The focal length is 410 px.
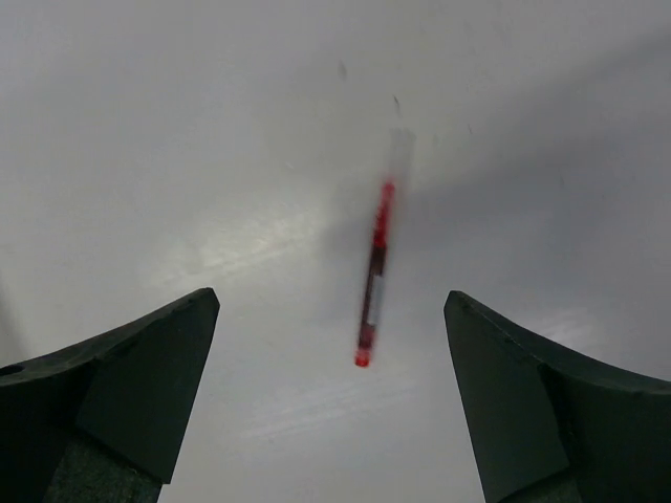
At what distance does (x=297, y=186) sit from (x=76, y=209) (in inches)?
5.94

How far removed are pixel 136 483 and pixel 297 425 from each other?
7.37 inches

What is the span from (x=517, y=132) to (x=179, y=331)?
203 mm

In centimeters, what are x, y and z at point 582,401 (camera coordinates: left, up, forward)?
(-3.7, -2.4, 6.3)

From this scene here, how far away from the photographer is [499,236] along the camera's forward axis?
9.38 inches

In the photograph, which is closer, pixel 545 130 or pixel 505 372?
pixel 505 372

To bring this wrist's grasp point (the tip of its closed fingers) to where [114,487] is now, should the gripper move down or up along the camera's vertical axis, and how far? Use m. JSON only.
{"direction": "down", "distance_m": 0.032}

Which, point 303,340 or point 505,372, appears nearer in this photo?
point 505,372

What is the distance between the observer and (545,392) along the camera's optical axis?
0.075m

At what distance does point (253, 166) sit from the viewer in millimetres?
250

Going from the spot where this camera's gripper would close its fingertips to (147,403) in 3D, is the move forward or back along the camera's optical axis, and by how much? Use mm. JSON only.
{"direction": "back", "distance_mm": 50}

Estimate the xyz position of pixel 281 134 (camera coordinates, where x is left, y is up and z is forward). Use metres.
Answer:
(0.038, 0.068, 0.246)

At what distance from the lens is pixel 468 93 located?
0.230 m

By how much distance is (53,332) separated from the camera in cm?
28.4

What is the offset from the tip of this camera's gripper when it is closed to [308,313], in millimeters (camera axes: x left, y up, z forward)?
(17, -22, 110)

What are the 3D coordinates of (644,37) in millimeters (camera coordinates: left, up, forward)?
(-158, 112, 215)

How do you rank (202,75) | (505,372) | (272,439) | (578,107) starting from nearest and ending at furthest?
(505,372) < (578,107) < (202,75) < (272,439)

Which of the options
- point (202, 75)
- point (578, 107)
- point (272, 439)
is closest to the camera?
point (578, 107)

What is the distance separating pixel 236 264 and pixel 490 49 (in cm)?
19.4

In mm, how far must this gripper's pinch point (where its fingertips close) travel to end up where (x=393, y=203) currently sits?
110

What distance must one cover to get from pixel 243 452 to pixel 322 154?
205 mm

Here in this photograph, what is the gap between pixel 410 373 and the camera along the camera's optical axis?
0.256 meters

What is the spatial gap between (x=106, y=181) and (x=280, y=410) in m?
0.187

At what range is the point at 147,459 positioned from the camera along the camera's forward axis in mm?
100

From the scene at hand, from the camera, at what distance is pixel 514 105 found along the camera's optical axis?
22.8cm

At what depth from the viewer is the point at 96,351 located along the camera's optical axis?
0.089 m
